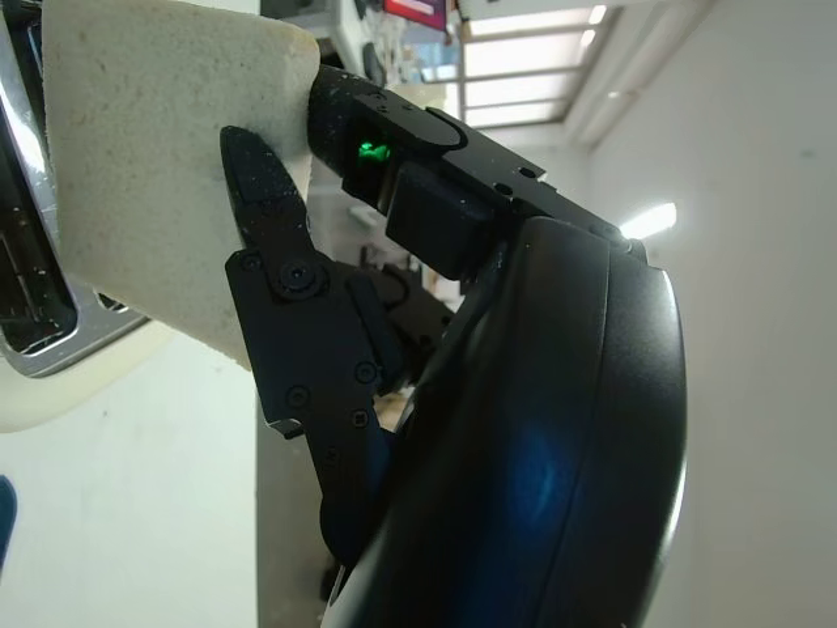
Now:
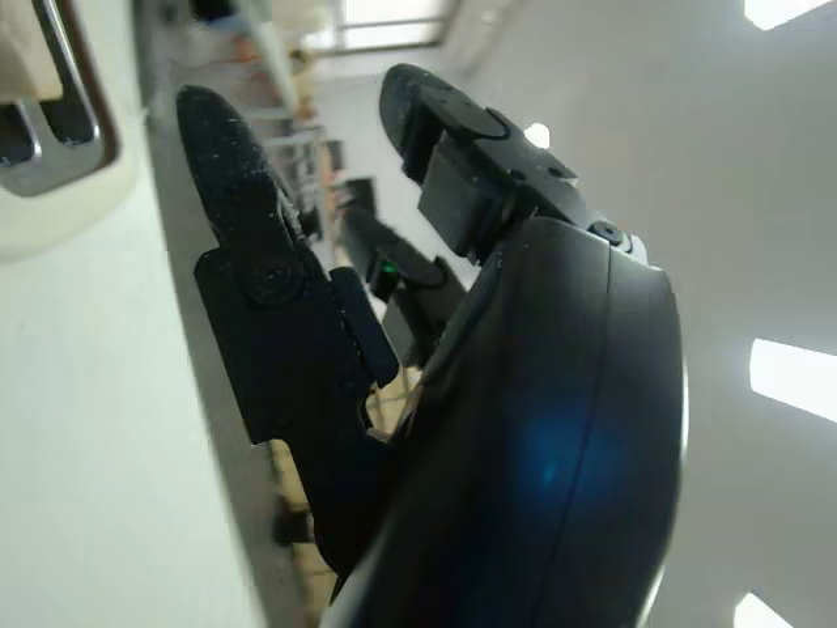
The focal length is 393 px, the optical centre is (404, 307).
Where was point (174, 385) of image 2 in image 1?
[230, 455]
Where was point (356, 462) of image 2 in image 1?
on the gripper
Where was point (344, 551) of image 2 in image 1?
on the gripper
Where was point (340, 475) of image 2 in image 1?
on the gripper
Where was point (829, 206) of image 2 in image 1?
out of view
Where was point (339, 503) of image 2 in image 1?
on the gripper
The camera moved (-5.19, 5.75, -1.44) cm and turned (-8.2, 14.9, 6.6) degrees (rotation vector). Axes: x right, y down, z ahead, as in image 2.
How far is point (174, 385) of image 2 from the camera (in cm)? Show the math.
Match in image 1: (230, 455)
Lens distortion: small
With the camera's turn undone = (230, 455) rotated by (8.2, -14.9, -6.6) degrees = (120, 438)
Parallax in x = 120 - 174 = -54 px
Pixels from centre = 120 - 404 = -284 px
Depth = (focal length * move right - pixels from centre * move ahead) / parallax = (393 * (-5.19) - (-284) * (-1.44)) / (-54) = (-2039.67 - 408.96) / (-54) = -2448.63 / (-54) = 45.3 cm
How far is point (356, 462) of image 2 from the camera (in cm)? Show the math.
Match in image 1: it moves with the camera, so can't triangulate
Depth ~ 6.9 cm
